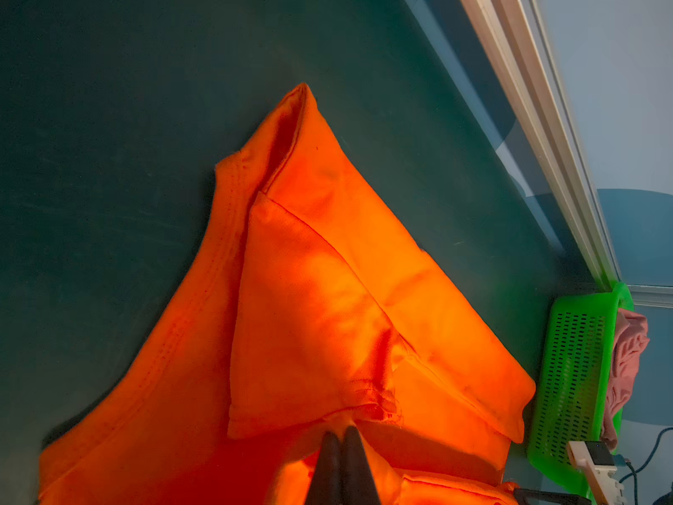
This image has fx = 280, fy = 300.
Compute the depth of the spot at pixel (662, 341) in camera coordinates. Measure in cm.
58.8
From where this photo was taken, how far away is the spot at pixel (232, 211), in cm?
16.2
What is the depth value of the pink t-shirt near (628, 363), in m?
0.514
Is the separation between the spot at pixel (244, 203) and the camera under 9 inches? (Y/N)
Y.
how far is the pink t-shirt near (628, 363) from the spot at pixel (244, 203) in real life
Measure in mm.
735
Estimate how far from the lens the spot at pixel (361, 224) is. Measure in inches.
8.4
